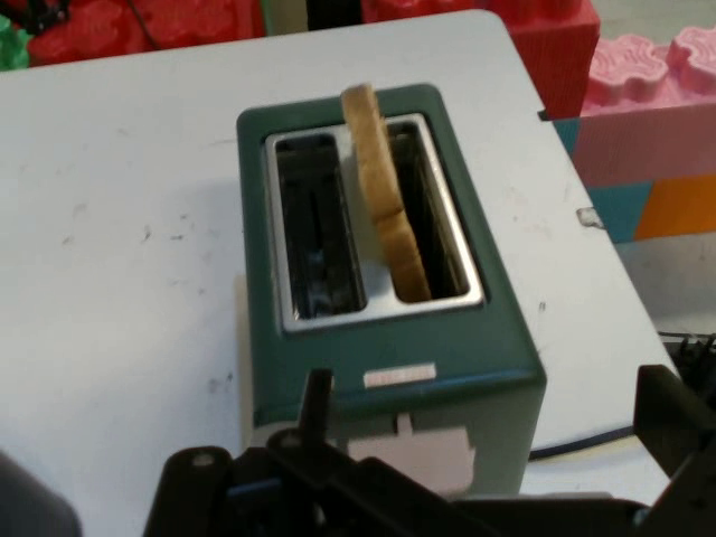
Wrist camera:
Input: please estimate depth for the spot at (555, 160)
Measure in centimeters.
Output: 59.6 centimeters
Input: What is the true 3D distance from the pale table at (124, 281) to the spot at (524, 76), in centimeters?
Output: 42.5 centimeters
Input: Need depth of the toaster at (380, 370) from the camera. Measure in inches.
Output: 11.4 inches
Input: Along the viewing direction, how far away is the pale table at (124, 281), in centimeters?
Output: 54.6 centimeters
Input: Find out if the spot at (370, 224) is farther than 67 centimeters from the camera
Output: no
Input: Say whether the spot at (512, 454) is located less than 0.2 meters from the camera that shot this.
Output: no
